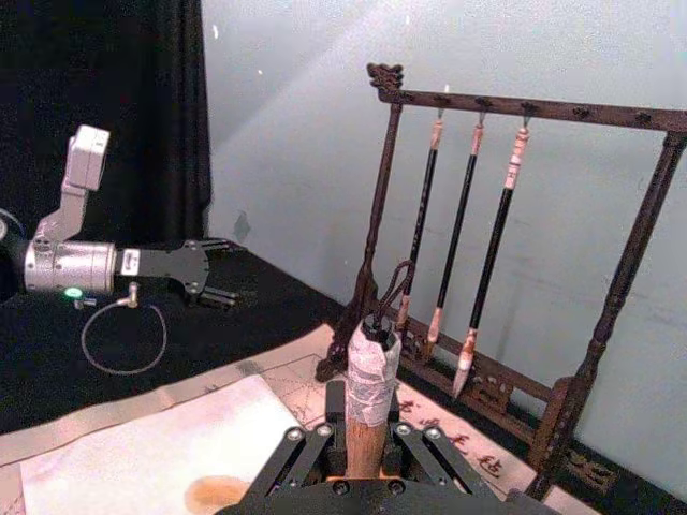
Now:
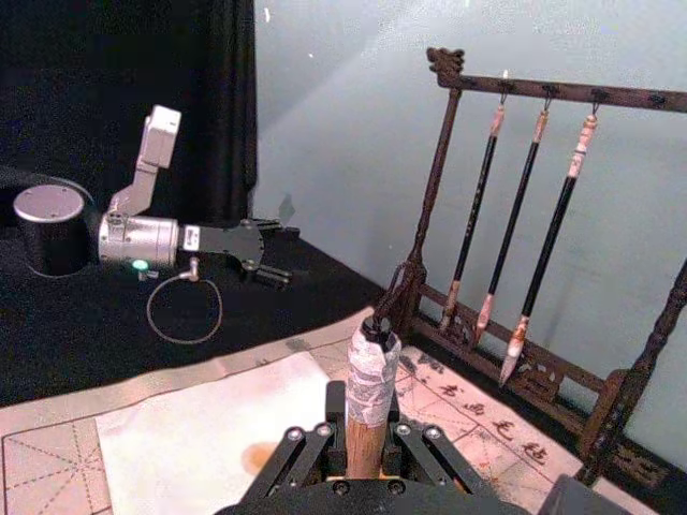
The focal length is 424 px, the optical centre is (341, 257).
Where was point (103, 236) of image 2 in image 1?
[30, 264]
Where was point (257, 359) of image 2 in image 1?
[205, 386]
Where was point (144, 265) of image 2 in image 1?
[78, 293]
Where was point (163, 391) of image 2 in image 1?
[100, 427]
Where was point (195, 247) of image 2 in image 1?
[135, 271]
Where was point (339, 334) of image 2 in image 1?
[294, 353]
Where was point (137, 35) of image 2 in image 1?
[75, 52]
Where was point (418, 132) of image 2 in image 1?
[365, 147]
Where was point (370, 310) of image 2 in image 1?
[326, 328]
